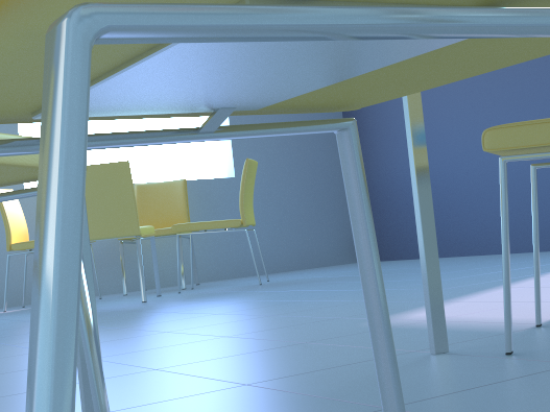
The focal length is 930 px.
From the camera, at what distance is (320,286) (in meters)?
4.28

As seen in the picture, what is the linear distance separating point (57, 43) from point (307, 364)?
142 cm

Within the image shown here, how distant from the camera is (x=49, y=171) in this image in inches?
12.0

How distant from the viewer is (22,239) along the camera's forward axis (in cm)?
541

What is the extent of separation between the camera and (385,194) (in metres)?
6.67

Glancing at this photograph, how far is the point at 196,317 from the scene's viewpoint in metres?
3.15

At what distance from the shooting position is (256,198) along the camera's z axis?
21.8ft

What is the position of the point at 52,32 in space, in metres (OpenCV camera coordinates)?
(-0.07, -0.06, 0.32)

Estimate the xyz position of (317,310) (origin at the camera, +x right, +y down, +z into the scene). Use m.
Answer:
(0.13, 0.33, 2.89)

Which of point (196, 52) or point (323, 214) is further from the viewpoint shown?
point (323, 214)

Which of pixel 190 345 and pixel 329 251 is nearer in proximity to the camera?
pixel 190 345

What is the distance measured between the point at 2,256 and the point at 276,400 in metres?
4.71

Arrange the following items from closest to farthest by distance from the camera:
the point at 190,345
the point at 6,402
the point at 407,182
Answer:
1. the point at 6,402
2. the point at 190,345
3. the point at 407,182

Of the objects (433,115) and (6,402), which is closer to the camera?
(6,402)

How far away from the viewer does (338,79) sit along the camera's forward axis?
24.3 inches

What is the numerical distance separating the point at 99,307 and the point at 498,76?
9.06 ft

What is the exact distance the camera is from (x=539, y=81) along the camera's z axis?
532 cm

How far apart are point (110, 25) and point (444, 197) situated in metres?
5.92

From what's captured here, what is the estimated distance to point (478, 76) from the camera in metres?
5.75

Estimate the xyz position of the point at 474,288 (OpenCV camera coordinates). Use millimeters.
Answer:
(673, 278, 3093)

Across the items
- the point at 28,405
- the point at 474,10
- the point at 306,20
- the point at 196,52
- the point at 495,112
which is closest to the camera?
the point at 28,405

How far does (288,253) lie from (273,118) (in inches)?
39.2

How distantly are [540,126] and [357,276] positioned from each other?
3.35m
